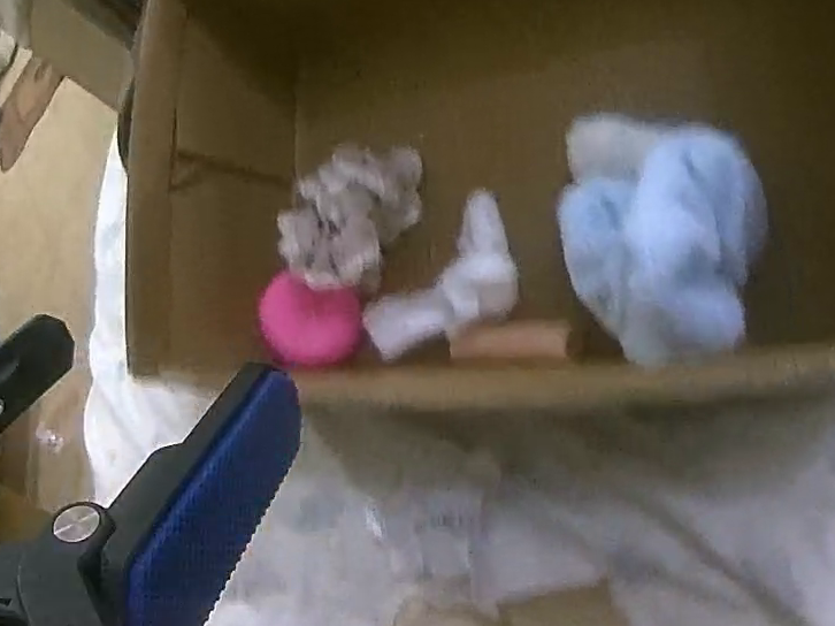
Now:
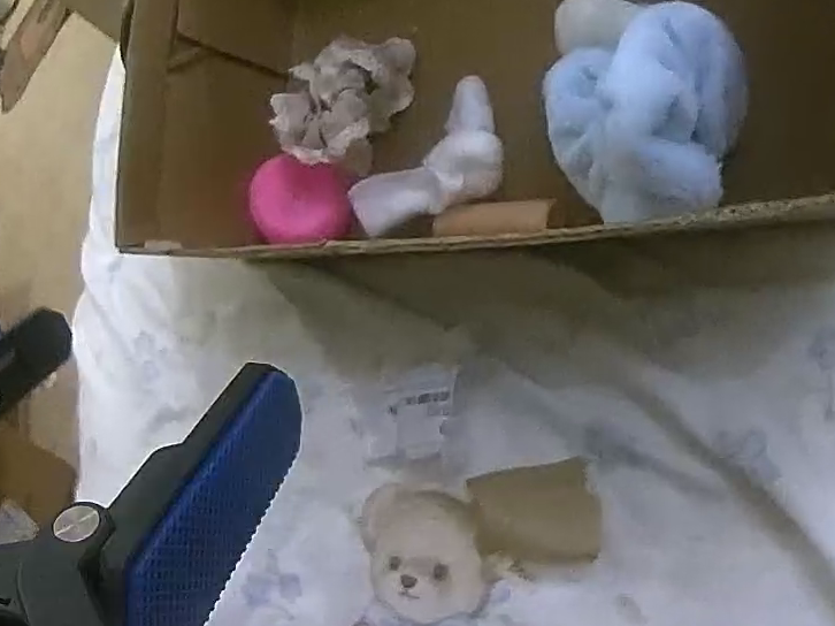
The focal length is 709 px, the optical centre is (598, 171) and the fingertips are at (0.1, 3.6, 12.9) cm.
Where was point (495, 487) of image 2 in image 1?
[524, 606]
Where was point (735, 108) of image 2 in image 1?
[755, 234]
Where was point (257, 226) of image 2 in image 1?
[269, 344]
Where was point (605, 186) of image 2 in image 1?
[626, 322]
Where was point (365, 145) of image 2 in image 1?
[376, 265]
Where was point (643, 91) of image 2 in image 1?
[665, 239]
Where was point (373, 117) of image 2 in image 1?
[383, 236]
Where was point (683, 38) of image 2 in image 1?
[703, 173]
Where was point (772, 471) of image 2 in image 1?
[797, 593]
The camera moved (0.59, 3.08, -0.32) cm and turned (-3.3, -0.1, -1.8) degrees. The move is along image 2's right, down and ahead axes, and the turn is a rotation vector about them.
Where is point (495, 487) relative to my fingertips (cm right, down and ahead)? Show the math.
Match in image 1: (524, 606)
Lens distortion: too large to triangulate
Depth: about 23.9 cm
Right of the camera: about -3.8 cm
Down from the camera: about 11.5 cm
From the fingertips = (right, down, depth) - fingertips = (-3.8, 11.5, 23.9) - (0.1, 3.6, 12.9) = (-3.9, 7.9, 11.0) cm
Would closing now pinch that exact spot? no
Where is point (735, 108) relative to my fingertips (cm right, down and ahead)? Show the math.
Match in image 1: (755, 234)
Lens distortion: small
Without the rotation = (755, 234) rotated by (3.3, 0.1, 1.8) degrees = (754, 198)
Parallax in y = 198 - 108 = 90 px
Pixels from centre = 198 - 171 = 27 px
Depth = (focal length * move down - pixels from centre * move ahead) / parallax = (709 * 3.08 - 27 * (-0.32)) / 90 = (2183.72 - (-8.64)) / 90 = 2192.36 / 90 = 24.4 cm
Right of the camera = (x - centre x) * depth / focal length = (735 - 598) * 24.4 / 709 = 4.7 cm
Down from the camera = (y - centre y) * depth / focal length = (108 - 171) * 24.4 / 709 = -2.2 cm
From the fingertips = (right, down, depth) - fingertips = (4.7, -2.2, 24.4) - (0.1, 3.6, 12.9) = (4.6, -5.8, 11.5) cm
Would closing now pinch that exact spot? no
